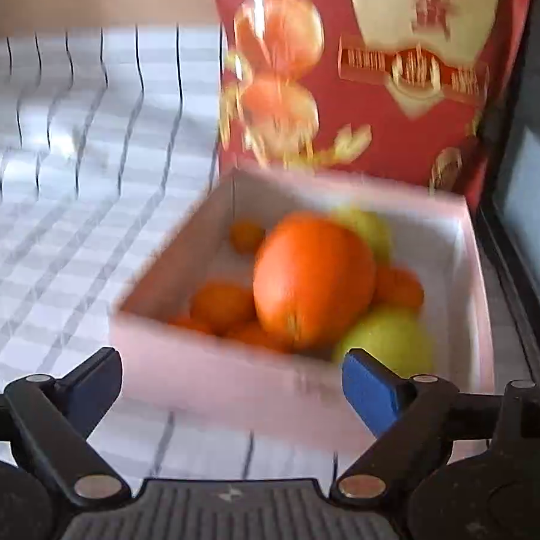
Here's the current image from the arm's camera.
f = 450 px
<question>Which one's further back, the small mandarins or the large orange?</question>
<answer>the small mandarins</answer>
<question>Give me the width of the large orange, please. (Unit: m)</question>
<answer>about 0.070 m</answer>
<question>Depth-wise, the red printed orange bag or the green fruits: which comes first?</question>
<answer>the green fruits</answer>
